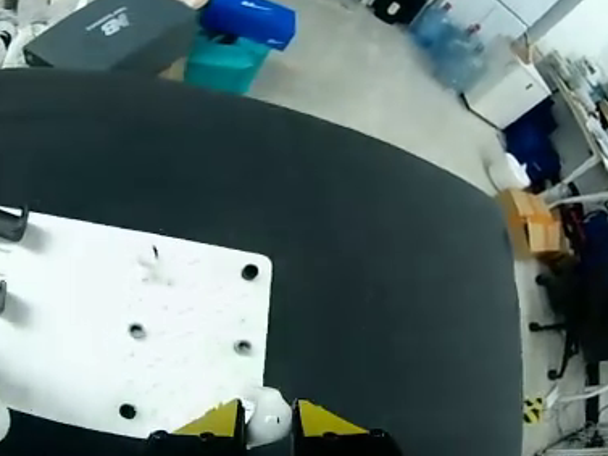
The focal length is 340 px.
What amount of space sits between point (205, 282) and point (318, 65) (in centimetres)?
178.1

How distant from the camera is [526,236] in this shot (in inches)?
63.61

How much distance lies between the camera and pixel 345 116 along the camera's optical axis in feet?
5.354

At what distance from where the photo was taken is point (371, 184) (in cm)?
38.3

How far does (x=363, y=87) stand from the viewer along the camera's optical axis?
5.976 ft

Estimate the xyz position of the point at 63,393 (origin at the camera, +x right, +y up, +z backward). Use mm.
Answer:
(-169, -113, -174)

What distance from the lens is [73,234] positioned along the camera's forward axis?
224 mm

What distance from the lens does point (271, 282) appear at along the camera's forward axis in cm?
28.4

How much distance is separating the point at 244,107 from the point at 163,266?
20.3 centimetres

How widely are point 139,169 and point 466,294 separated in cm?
38.8

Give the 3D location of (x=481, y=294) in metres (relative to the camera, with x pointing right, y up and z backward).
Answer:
(0.234, -0.078, -0.396)

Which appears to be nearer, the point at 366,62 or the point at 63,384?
the point at 63,384

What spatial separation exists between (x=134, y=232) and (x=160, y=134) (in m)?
0.110

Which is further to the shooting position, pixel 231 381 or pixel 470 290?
pixel 470 290

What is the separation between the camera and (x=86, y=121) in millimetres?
275

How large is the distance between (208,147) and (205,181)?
0.132ft

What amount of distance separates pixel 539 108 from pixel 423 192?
2851 mm

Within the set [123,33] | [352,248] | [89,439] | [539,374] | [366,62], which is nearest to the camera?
[89,439]

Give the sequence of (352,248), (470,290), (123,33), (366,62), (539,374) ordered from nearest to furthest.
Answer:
1. (352,248)
2. (470,290)
3. (123,33)
4. (539,374)
5. (366,62)

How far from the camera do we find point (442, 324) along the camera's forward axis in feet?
1.137

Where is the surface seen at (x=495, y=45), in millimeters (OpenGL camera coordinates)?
(1430, 1387, -1966)

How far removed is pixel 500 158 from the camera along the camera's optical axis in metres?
1.998

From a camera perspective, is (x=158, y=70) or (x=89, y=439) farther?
(x=158, y=70)
